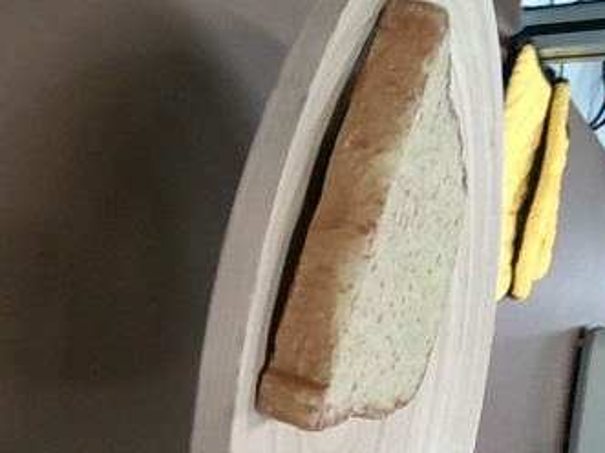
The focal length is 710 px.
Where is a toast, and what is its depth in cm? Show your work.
Location: (395, 249)
Edges: (327, 428), (437, 6)
Size in the image = √((437 - 327)² + (428 - 6)²) = 436 px
Physical size ≈ 11.7 cm
Distance from the camera = focal length × physical size / size in the image = 710 × 11.7 / 436 = 19.1 cm
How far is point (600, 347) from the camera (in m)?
1.119
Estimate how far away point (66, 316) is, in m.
0.253
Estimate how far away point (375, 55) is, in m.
0.187
